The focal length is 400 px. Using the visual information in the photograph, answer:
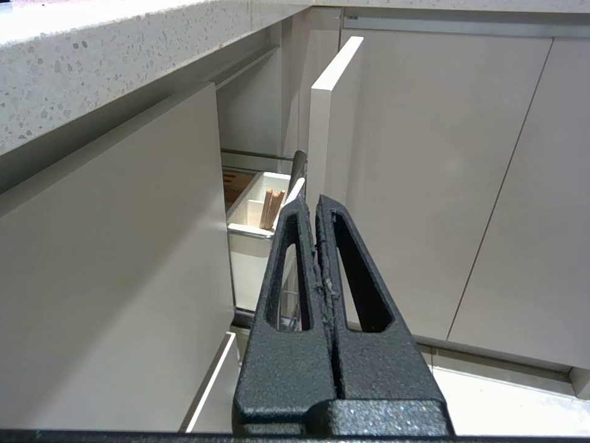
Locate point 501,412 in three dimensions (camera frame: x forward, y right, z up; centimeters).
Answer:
(89.8, 44.8, -41.8)

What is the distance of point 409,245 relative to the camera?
850mm

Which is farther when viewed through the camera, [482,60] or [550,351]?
[550,351]

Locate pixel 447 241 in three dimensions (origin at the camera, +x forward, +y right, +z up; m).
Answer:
(0.825, 0.302, -0.041)

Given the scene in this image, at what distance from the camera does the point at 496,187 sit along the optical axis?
741 millimetres

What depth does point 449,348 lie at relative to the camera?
1.033 m

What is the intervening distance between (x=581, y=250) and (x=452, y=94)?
0.387 meters

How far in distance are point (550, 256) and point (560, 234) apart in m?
0.050

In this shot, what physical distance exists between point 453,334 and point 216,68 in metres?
0.807

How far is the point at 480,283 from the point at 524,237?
133 millimetres

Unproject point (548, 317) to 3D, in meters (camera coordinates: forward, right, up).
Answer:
(0.861, 0.523, -0.199)

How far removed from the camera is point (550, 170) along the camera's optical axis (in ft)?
2.313

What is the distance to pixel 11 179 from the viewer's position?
0.207 metres

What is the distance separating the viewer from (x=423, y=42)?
0.644m

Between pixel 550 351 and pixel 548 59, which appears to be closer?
pixel 548 59

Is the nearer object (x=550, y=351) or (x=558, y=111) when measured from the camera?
(x=558, y=111)

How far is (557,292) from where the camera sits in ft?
2.711

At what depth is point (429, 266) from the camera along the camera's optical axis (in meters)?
0.866

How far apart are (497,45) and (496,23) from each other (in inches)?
1.27

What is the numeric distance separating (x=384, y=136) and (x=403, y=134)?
0.033 meters

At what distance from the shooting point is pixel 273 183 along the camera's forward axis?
0.626m
